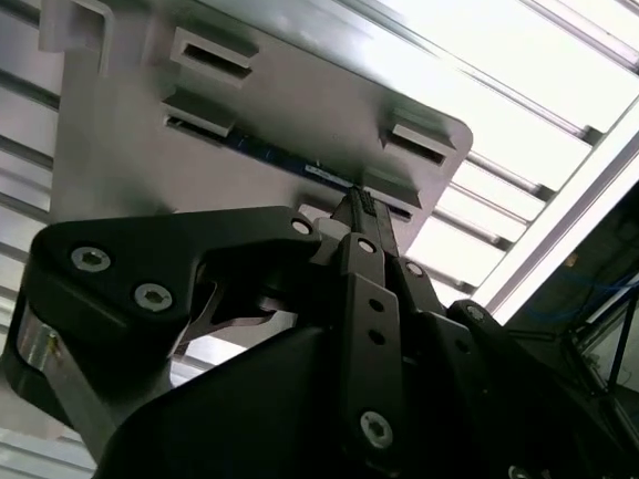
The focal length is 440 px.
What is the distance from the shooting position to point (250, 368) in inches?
2.93

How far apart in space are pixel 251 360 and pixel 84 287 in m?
0.030

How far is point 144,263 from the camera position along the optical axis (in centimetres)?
8.2

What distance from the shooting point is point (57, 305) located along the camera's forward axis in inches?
2.88

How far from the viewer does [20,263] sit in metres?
0.307

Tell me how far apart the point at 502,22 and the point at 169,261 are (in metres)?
0.207

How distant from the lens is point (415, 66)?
226 mm

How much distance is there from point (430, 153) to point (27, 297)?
191mm

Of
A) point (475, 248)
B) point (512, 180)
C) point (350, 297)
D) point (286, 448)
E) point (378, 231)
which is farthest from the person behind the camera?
point (475, 248)

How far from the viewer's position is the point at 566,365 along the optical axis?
127.4 cm

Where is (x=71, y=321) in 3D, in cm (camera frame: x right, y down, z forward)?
(-4.1, 1.4, 7.3)

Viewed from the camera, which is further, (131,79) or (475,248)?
(475,248)

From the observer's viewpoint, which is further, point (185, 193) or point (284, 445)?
point (185, 193)

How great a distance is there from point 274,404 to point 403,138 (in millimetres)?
179

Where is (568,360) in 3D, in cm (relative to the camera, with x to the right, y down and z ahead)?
(68.7, 33.3, 118.0)

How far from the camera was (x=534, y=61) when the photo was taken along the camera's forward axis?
0.221 metres

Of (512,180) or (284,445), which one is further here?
(512,180)

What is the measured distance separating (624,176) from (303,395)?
0.846 feet

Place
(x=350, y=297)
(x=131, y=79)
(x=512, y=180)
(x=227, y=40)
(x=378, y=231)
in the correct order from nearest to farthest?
(x=350, y=297), (x=378, y=231), (x=227, y=40), (x=131, y=79), (x=512, y=180)

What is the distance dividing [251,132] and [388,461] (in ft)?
0.684

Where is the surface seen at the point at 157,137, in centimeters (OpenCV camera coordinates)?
(-9.1, -5.7, 24.9)

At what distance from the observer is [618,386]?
4.293 ft

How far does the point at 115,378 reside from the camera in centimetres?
7.2
